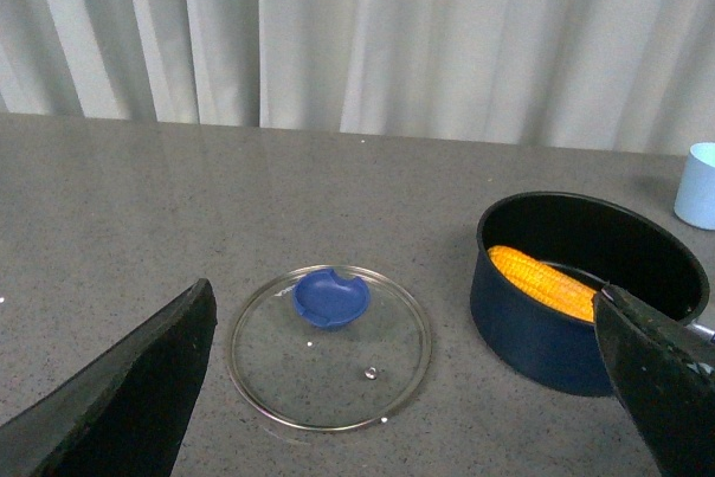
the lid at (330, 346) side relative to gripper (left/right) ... left
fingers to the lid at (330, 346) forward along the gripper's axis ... 20.0 cm
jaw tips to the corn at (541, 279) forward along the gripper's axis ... 22.7 cm
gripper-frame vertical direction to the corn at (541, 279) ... down
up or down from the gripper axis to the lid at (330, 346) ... down
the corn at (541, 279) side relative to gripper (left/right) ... right
